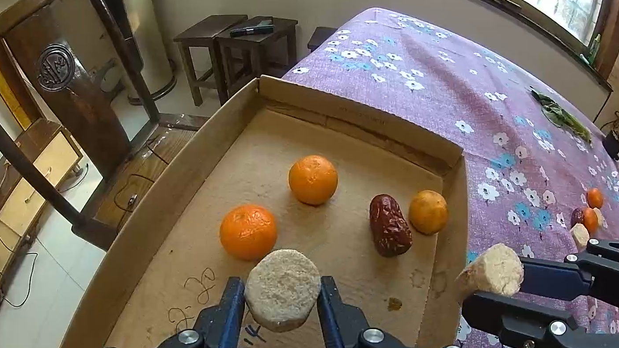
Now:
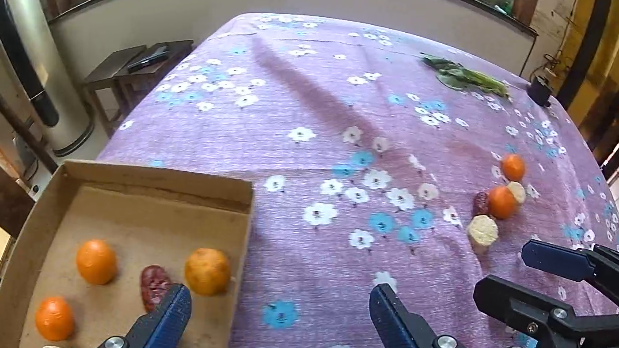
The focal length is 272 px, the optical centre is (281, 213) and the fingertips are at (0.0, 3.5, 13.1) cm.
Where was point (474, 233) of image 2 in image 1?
[576, 234]
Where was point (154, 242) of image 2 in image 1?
[365, 178]
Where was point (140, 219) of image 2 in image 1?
[346, 155]
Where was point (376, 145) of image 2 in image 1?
[518, 152]
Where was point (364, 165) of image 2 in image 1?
[509, 164]
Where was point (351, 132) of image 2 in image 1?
[500, 137]
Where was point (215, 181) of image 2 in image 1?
[435, 139]
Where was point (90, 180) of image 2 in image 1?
[284, 103]
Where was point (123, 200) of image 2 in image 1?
[322, 133]
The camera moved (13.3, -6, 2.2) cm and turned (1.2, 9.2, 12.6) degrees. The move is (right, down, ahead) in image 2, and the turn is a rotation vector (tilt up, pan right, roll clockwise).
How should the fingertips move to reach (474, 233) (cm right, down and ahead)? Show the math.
Match in image 1: (576, 234)
Lens distortion: too large to triangulate
Depth by eye ≈ 19.4 cm
Right of the camera ≈ 16.9 cm
Down from the camera ≈ 1.7 cm
From the fingertips = (right, down, depth) - fingertips = (16.9, 1.7, 19.4) - (0.0, 3.5, 13.1) = (16.9, -1.8, 6.3) cm
Between the fingers? no
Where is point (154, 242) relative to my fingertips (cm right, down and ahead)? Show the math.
Match in image 1: (365, 178)
Lens distortion: too large to triangulate
Depth by eye ≈ 20.7 cm
Right of the camera ≈ -10.5 cm
Down from the camera ≈ 2.4 cm
From the fingertips = (right, down, depth) - fingertips = (-10.5, 2.4, 20.7) - (0.0, 3.5, 13.1) = (-10.5, -1.1, 7.6) cm
Between the fingers? no
